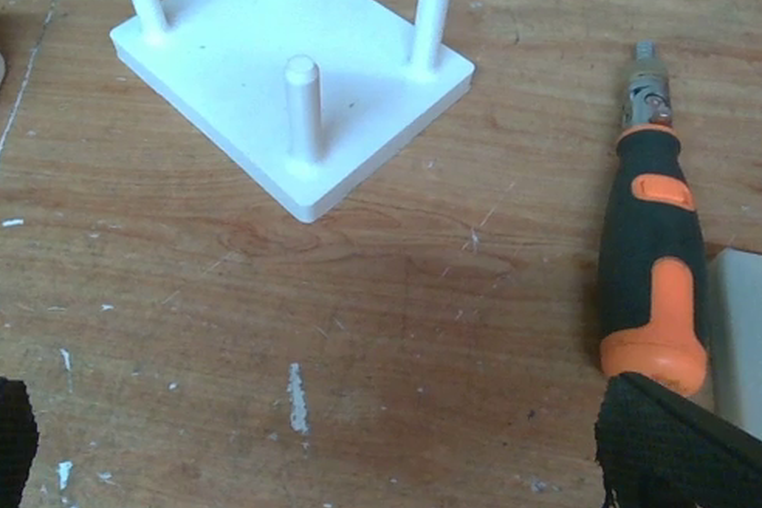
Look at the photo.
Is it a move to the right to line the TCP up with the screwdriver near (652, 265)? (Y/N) Y
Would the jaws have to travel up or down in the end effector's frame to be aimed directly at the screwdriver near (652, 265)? down
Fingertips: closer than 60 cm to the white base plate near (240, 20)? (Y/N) Y
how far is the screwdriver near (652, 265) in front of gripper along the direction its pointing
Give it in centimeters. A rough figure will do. 12 cm
